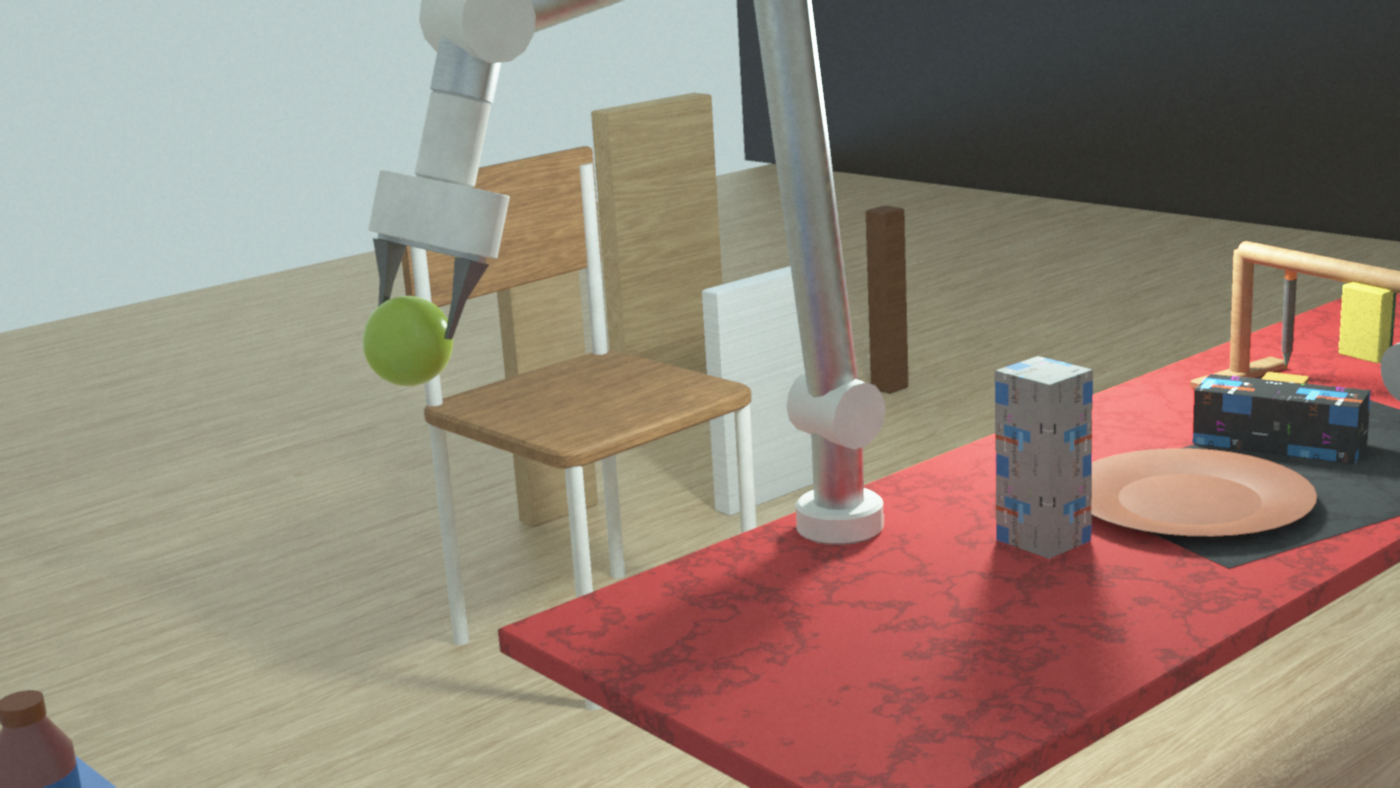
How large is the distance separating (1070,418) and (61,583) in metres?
2.450

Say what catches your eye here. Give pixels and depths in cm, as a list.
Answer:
- sponge (1367, 322): 211.2 cm
- plate (1197, 492): 194.7 cm

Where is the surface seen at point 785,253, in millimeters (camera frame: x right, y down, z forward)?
(296, -486, 5920)

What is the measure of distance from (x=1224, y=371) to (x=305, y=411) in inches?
110.60

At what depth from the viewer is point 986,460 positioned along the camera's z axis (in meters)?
2.100

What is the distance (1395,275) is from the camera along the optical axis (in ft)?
6.842

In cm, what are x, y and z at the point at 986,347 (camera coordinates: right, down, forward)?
(78.9, -12.8, 471.0)

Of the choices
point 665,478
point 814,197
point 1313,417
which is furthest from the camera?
point 665,478

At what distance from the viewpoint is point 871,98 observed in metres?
7.052

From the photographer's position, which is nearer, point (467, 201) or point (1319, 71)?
point (467, 201)

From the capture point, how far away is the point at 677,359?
4550 mm

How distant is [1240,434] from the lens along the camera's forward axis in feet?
6.806

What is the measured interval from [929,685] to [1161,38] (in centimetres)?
490.6

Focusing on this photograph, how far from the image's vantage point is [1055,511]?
5.896 feet

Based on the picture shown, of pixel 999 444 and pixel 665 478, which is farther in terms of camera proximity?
pixel 665 478

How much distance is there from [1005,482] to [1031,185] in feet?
16.134

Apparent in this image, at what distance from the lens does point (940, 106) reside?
267.70 inches

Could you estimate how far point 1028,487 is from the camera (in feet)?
5.925
